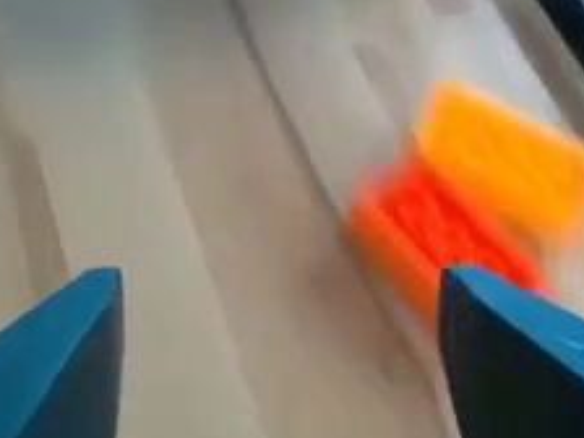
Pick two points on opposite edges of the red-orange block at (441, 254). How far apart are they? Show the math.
Physical size ≈ 3.6 cm
Edge pixels: (401, 291), (483, 217)
Size in the image = √((483 − 401)² + (291 − 217)²) = 110 px
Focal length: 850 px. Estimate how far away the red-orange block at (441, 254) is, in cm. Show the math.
Distance from the camera = focal length × physical size ÷ size in the image = 850 × 3.6 ÷ 110 = 27.8 cm
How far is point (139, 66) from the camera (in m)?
0.320
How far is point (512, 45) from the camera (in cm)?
35.7
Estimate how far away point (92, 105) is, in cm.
30.8
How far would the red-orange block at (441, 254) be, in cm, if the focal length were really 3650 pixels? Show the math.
Distance from the camera = focal length × physical size ÷ size in the image = 3650 × 3.6 ÷ 110 = 119.5 cm
